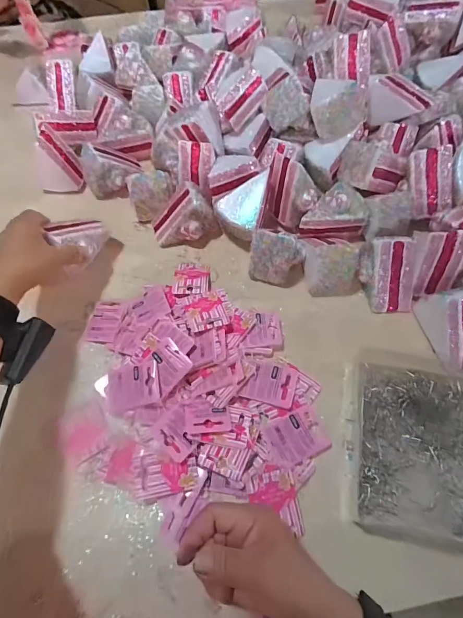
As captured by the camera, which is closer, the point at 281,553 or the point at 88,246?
the point at 281,553

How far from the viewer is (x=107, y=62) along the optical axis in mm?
697

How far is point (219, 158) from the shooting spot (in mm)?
541

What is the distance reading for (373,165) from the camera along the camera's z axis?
1.538 ft

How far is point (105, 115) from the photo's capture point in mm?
605

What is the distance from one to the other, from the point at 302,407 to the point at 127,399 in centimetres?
19.0

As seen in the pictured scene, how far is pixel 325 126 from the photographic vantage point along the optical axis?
51.4 cm

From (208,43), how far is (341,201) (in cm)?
48.0

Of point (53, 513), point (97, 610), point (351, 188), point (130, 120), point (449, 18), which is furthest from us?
point (449, 18)

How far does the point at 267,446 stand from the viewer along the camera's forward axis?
37.3 cm

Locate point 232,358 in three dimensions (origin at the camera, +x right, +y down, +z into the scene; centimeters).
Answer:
(0.1, 5.5, 39.9)

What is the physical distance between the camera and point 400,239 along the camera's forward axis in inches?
17.26

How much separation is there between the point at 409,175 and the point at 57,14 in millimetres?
1150

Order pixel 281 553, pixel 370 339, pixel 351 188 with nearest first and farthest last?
pixel 281 553 < pixel 370 339 < pixel 351 188

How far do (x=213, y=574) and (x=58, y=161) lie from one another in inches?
21.82

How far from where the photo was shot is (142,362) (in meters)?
0.398

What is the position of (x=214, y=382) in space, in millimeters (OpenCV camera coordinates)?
(-19, 81, 394)

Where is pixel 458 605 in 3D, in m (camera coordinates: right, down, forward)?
(0.712, 0.930, 1.125)

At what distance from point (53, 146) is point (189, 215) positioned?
24.2cm

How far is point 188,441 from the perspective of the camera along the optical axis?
366mm

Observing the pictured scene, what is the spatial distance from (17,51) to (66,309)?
0.816 metres

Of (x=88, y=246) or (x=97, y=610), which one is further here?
(x=88, y=246)
